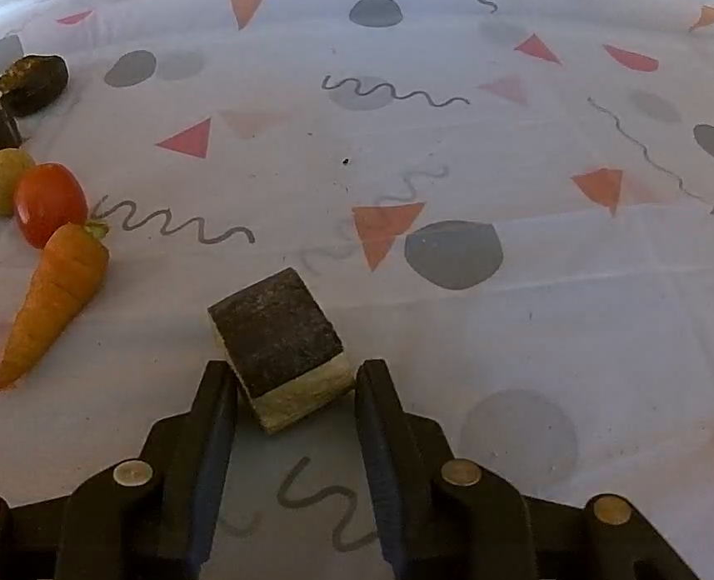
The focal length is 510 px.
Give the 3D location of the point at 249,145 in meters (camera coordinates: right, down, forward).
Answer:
(-0.042, -0.057, 0.194)

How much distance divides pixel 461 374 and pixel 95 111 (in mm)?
207

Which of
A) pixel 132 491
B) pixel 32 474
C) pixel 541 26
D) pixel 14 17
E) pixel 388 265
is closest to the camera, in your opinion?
pixel 132 491

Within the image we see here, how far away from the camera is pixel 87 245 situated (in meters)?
0.137

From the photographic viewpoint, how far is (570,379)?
0.416 feet

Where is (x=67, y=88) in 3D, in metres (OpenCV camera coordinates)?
(-0.158, -0.109, 0.232)

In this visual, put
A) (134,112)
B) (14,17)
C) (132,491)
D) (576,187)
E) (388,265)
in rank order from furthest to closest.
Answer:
(14,17) → (134,112) → (576,187) → (388,265) → (132,491)

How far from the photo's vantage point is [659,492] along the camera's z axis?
0.343ft

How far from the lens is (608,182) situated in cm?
17.7

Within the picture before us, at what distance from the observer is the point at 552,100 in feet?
0.696

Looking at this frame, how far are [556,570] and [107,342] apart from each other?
0.126m

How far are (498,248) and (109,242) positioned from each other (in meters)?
0.129

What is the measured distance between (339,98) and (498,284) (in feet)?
0.380

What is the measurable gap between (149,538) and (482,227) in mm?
133

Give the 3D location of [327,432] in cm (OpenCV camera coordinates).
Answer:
(-0.7, 3.4, 12.0)

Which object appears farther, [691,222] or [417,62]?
[417,62]

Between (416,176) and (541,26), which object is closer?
(416,176)

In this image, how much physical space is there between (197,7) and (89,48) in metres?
0.070

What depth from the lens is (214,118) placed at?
0.207 m

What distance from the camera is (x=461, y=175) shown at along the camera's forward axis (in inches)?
7.08

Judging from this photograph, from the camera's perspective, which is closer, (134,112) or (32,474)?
(32,474)

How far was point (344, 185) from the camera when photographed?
6.97 inches

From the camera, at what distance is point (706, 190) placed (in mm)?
175
